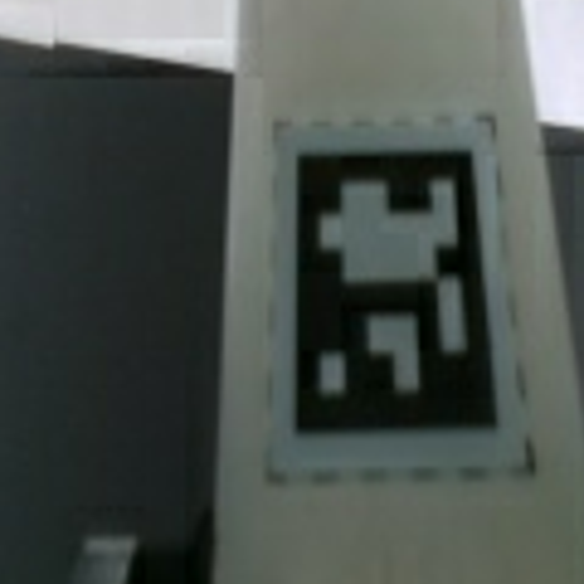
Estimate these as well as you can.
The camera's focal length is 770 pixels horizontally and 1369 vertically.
pixel (197, 85)-pixel (226, 7) closer to camera:
Pixel (226, 7)
pixel (2, 51) depth from viewpoint:
0.209 m
est. distance pixel (2, 51) to pixel (197, 85):
0.051 m
line length pixel (26, 542) to pixel (90, 396):
0.044 m
pixel (85, 503) range from camera:
0.264 m
measured distance pixel (85, 503) to pixel (90, 270):
0.054 m
pixel (90, 396) distance from viewpoint:
0.249 m
pixel (26, 542) depth:
0.270 m
